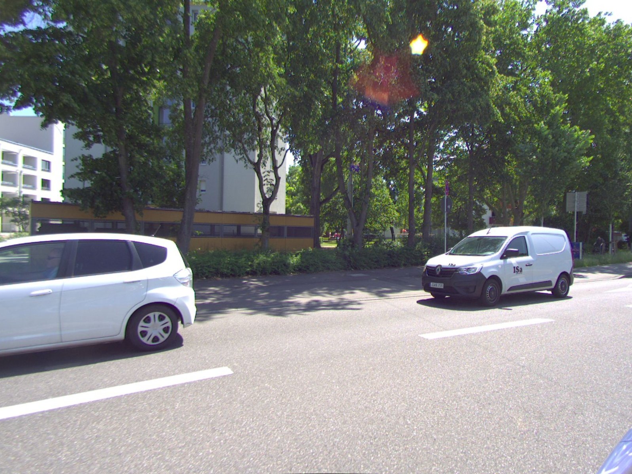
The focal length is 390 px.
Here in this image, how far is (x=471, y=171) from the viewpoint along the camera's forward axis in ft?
69.7

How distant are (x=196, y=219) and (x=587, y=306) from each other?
13169 millimetres

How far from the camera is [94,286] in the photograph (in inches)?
192

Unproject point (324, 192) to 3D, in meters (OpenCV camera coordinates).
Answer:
(0.79, -3.89, 35.48)

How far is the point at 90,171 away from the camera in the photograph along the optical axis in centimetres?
1177

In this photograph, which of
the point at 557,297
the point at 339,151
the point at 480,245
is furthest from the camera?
the point at 339,151

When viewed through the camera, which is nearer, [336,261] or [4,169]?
[336,261]

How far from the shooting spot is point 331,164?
21273 millimetres

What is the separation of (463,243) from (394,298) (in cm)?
235

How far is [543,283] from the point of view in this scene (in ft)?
30.4

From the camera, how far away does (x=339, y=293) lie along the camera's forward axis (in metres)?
10.0

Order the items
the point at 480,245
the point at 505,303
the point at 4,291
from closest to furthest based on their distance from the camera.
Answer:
the point at 4,291 < the point at 505,303 < the point at 480,245

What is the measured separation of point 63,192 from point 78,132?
1682 millimetres

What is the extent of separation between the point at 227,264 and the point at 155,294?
24.0ft

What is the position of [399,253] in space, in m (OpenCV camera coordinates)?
(3.73, 0.72, 17.42)

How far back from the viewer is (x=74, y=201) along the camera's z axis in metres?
12.2

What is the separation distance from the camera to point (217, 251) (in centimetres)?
1324

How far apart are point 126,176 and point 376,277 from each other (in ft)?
27.4

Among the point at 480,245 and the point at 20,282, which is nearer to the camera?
the point at 20,282

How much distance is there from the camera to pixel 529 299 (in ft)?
30.4

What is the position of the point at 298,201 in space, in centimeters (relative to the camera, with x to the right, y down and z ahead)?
(-302, -588, 6831)

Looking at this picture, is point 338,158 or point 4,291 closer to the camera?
point 4,291

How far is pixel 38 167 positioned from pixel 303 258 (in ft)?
213
